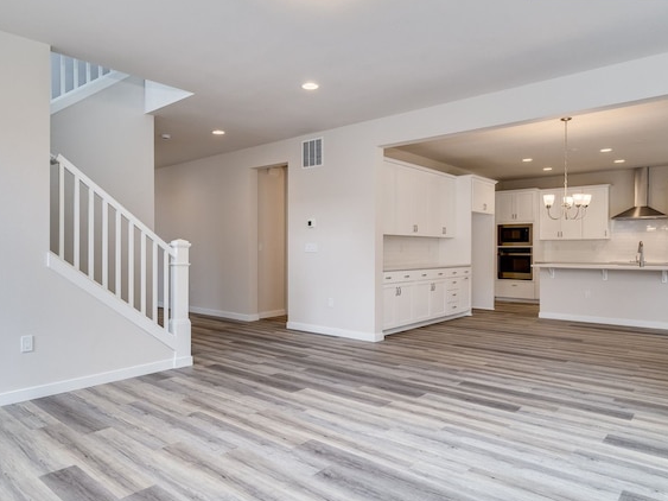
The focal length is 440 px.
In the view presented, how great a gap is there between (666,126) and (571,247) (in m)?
4.19

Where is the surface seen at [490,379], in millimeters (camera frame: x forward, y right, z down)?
(3897, 1402, 1153)

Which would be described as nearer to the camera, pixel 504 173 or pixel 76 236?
pixel 76 236

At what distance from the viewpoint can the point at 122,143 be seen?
5.08m

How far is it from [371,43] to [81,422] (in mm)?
3437

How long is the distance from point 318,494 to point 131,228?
2953 mm

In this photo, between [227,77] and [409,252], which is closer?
[227,77]

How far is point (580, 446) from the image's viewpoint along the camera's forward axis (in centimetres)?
254

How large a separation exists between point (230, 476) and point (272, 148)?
5180 millimetres

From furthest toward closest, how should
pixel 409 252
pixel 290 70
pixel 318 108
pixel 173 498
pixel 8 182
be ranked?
pixel 409 252 → pixel 318 108 → pixel 290 70 → pixel 8 182 → pixel 173 498

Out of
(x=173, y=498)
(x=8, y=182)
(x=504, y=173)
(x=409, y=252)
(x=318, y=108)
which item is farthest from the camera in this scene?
(x=504, y=173)

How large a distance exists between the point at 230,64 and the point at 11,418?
3161mm

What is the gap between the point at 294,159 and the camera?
6.33 metres

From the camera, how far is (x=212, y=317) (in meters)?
7.41

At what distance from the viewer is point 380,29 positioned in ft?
10.6

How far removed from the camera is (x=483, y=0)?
285 centimetres

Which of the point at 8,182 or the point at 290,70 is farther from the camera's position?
the point at 290,70

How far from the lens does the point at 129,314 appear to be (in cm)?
393

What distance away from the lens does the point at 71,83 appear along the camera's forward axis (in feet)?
17.3

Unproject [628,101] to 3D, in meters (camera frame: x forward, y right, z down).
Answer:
(3.77, 2.51, -1.27)

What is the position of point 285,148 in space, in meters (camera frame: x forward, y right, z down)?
(6.44, -0.71, -1.48)

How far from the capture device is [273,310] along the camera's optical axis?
7587 mm

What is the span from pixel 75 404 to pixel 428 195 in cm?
548
